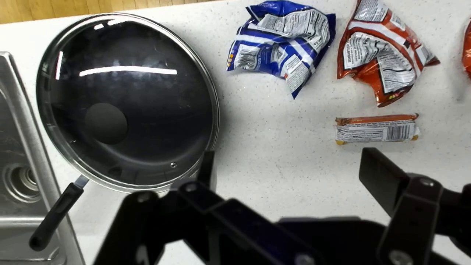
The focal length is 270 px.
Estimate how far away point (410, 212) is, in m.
0.09
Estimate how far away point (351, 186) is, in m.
0.47
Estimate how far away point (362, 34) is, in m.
0.37
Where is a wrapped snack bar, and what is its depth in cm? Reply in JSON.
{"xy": [379, 129], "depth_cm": 41.9}
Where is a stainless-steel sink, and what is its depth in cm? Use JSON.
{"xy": [32, 135], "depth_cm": 50.1}
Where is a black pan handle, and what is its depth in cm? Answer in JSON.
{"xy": [57, 216], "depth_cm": 46.6}
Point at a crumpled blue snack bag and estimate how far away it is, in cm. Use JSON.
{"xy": [283, 43], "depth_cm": 38.1}
